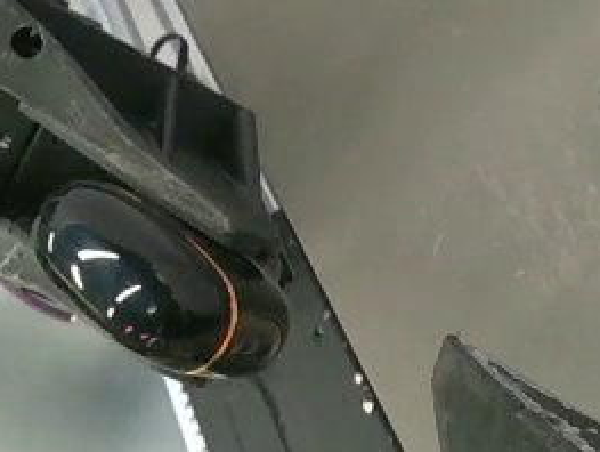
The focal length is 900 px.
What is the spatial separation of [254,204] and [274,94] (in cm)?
40.9

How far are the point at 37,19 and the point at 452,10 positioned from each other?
0.354 m

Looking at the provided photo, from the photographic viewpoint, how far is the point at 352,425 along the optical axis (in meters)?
0.492

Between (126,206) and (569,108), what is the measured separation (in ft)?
1.142

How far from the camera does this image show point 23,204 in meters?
0.240

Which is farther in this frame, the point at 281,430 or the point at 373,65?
the point at 373,65

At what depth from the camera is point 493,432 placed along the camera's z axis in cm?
12.3

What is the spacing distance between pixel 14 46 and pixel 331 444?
34.1 centimetres

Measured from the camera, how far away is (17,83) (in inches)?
8.10

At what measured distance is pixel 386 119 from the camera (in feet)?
1.771

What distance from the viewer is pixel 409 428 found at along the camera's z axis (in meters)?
0.474

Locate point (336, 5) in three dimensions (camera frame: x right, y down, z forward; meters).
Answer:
(0.023, -0.143, 0.590)

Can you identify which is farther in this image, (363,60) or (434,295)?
(363,60)

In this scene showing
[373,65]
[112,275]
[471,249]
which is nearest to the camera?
[112,275]

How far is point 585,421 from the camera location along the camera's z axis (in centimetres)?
11.3

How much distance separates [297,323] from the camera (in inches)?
21.13

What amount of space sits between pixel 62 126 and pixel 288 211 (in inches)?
14.52

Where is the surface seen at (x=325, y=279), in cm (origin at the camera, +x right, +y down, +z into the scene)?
(1.4, 3.2, 53.6)

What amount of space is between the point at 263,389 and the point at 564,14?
26.8 centimetres

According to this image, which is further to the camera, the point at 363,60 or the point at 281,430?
the point at 363,60

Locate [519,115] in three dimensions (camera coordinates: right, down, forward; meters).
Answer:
(0.115, -0.058, 0.488)

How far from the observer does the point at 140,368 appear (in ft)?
1.976

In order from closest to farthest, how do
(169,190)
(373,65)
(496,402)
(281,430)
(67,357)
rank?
(496,402)
(169,190)
(281,430)
(373,65)
(67,357)
